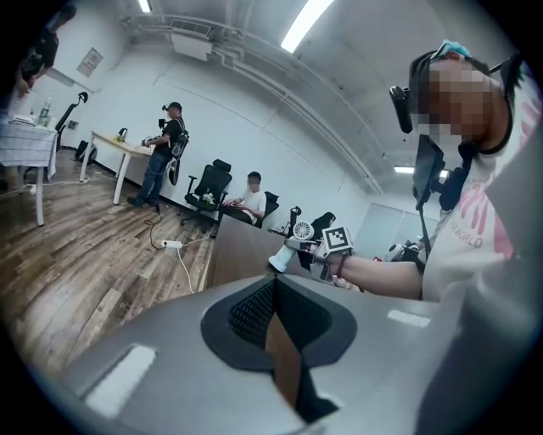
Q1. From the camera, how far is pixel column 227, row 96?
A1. Approximately 1.910 meters.

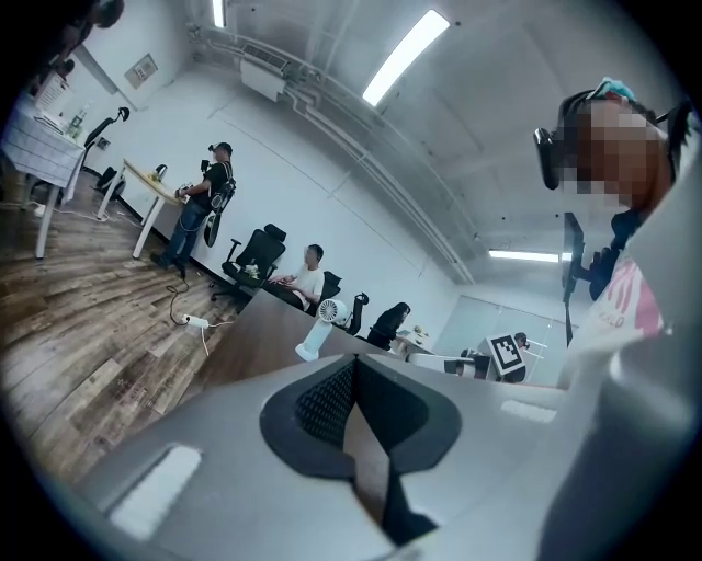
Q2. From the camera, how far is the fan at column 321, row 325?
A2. Approximately 0.427 meters.

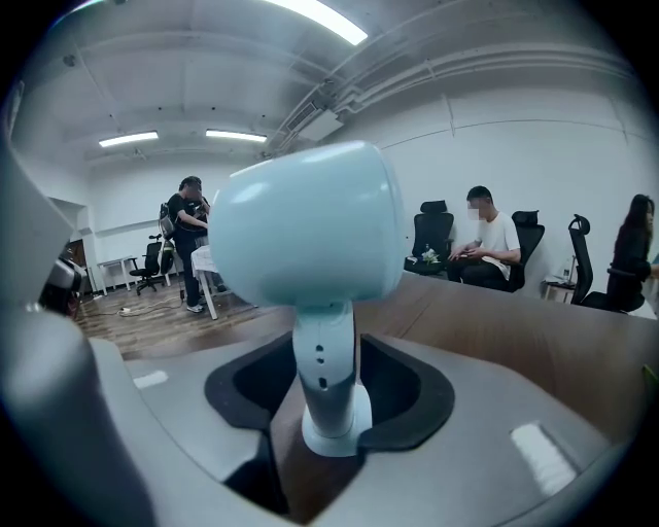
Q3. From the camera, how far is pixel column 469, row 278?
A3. Approximately 0.966 meters.

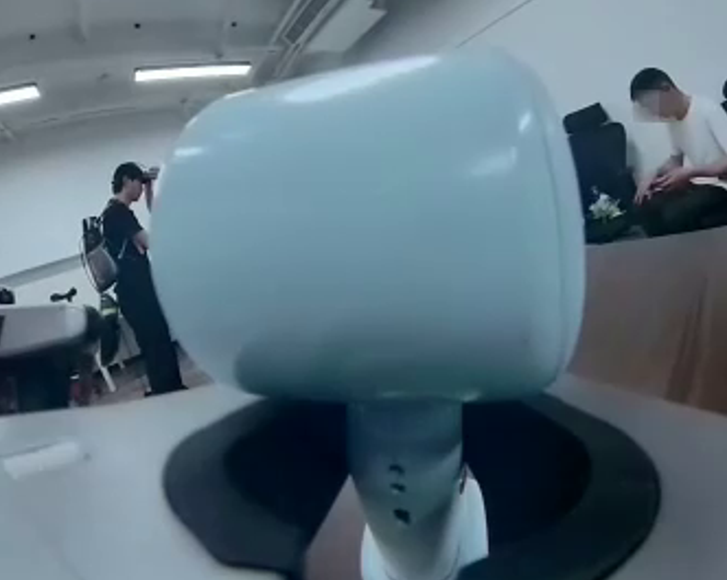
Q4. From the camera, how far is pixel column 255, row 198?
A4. Approximately 0.061 meters.

